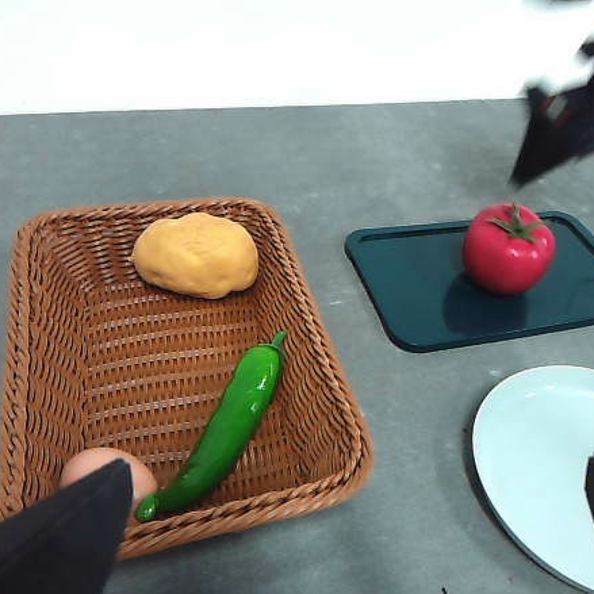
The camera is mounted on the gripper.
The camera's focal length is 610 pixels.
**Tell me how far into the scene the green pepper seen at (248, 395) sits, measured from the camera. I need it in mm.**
Maybe 403 millimetres.

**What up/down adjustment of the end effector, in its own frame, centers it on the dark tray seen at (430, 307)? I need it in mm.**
It's 105 millimetres down in the gripper's frame.

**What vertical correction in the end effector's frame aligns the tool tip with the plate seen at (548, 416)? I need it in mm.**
Move the gripper 160 millimetres down.

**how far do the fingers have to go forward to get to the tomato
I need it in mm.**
Roughly 417 millimetres.

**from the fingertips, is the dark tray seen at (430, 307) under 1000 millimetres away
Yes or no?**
yes

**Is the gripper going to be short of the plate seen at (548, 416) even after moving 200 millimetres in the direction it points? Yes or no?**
yes

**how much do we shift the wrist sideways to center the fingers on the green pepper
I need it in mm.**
Should be 76 millimetres to the left.

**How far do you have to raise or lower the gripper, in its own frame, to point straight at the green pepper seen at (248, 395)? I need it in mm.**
It's 113 millimetres down.

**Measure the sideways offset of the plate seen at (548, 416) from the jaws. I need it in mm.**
143 millimetres to the right, more or less.

